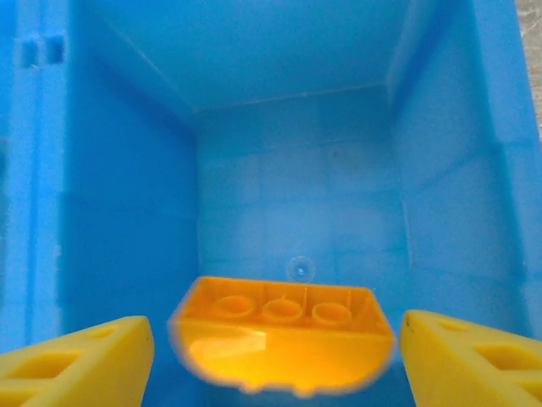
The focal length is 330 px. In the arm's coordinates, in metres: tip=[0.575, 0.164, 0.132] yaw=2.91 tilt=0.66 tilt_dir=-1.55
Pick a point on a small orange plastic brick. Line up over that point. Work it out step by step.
Small orange plastic brick: at (252, 335)
Going straight down, the gripper lands at: (275, 329)
Offset right in the image: about -0.005 m
Offset up in the image: about 0.000 m
Image right, in the arm's axes = (cos(yaw), sin(yaw)) = (cos(2.91), sin(2.91)) = (-0.973, 0.230)
Image up, in the arm's axes = (-sin(yaw), cos(yaw)) = (-0.230, -0.973)
Move = offset right * image right + offset up * image up = -0.005 * (-0.973, 0.230) + 0.000 * (-0.230, -0.973) = (0.005, -0.001) m
Goal = tip + move = (0.575, 0.164) + (0.005, -0.001) = (0.580, 0.163) m
Distance to move = sqrt(0.005^2 + (-0.001)^2) = 0.005 m
Lined up before moving (within 0.02 m)? 0.005 < 0.02, so yes
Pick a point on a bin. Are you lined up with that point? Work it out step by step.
Bin: at (323, 142)
Going straight down, the gripper lands at: (275, 329)
Offset right in the image: about 0.012 m
Offset up in the image: about 0.094 m
Image right, in the arm's axes = (cos(yaw), sin(yaw)) = (cos(2.91), sin(2.91)) = (-0.973, 0.230)
Image up, in the arm's axes = (-sin(yaw), cos(yaw)) = (-0.230, -0.973)
Move = offset right * image right + offset up * image up = 0.012 * (-0.973, 0.230) + 0.094 * (-0.230, -0.973) = (-0.033, -0.089) m
Goal = tip + move = (0.575, 0.164) + (-0.033, -0.089) = (0.542, 0.075) m
Distance to move = sqrt((-0.033)^2 + (-0.089)^2) = 0.095 m
Lined up (within 0.02 m)? 0.095 >= 0.02, so no
